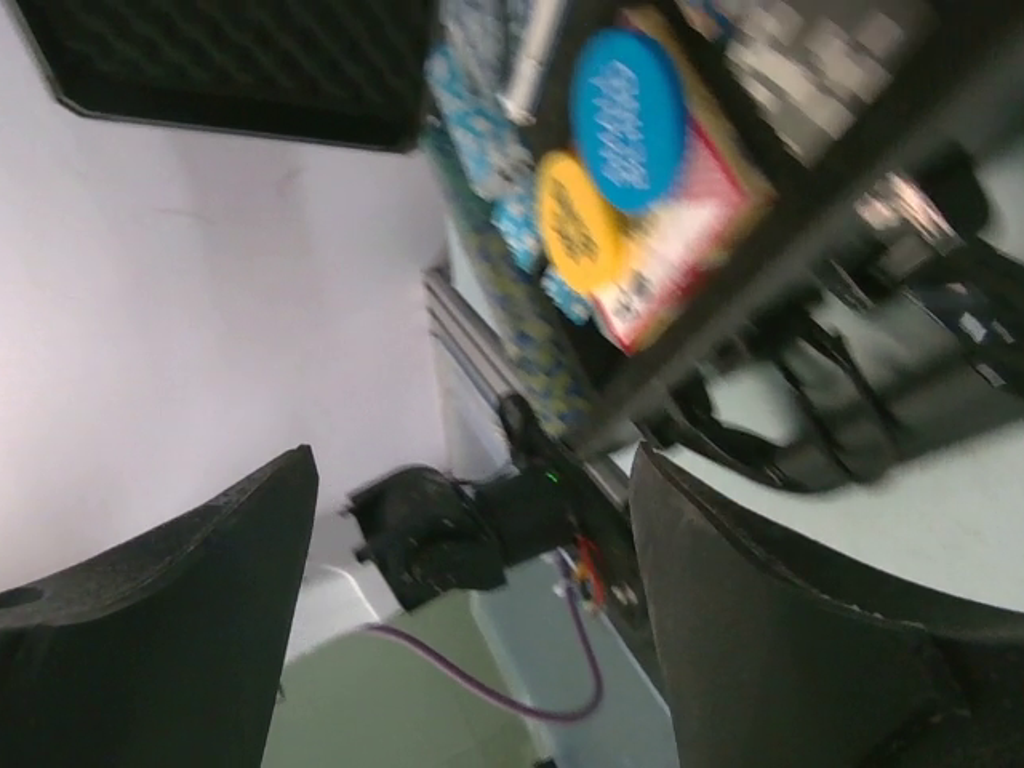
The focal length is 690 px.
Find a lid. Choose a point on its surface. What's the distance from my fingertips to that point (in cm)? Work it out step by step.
Where the fingertips would meet: at (470, 462), depth ≈ 14.9 cm
Lid: at (578, 220), depth ≈ 23.8 cm
Ahead = object depth - fingertip depth = 23.8 - 14.9 = 8.9 cm
Right of the fingertips ≈ 3.6 cm
Down from the fingertips ≈ -7.4 cm
Straight-line distance = √(ahead² + right² + down²) = √(8.9² + 3.6² + (-7.4)²) = 12.1 cm
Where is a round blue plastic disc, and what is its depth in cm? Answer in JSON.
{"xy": [629, 119], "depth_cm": 19.4}
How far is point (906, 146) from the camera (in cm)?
13.3
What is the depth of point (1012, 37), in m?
0.11
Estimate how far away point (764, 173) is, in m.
0.17
